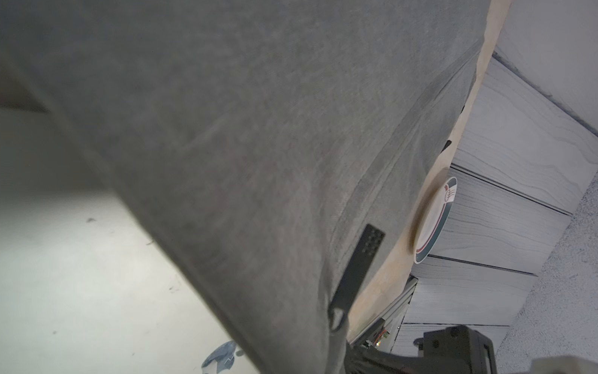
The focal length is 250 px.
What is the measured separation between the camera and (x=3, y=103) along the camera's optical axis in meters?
0.072

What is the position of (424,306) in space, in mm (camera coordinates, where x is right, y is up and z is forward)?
(330, -298, 676)

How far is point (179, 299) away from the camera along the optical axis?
134 millimetres

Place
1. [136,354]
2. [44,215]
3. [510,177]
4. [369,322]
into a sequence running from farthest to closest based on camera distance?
[510,177]
[369,322]
[136,354]
[44,215]

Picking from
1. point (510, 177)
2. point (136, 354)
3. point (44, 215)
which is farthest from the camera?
point (510, 177)

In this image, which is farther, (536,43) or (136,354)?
(536,43)

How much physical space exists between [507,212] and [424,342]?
0.516m

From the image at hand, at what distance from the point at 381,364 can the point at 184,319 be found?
5.01 inches

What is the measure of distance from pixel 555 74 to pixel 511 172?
0.178m

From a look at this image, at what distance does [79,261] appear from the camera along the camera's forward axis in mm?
94

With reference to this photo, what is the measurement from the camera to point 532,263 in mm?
587

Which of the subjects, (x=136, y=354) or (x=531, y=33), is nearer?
(x=136, y=354)

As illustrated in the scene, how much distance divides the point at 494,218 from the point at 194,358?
0.670 meters

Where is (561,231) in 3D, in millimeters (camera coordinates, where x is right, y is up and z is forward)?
(550, -89, 563)

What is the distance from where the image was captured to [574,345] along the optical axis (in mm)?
546

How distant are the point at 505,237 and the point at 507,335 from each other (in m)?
0.236

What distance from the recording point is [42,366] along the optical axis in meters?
0.093

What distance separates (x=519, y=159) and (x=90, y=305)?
71.8 centimetres

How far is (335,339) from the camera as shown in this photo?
96 mm

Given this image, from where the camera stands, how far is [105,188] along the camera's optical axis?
0.095 meters

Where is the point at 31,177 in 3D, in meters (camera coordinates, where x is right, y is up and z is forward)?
(-0.090, 0.003, 0.079)

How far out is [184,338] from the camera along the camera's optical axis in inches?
5.70

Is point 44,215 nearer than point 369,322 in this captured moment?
Yes
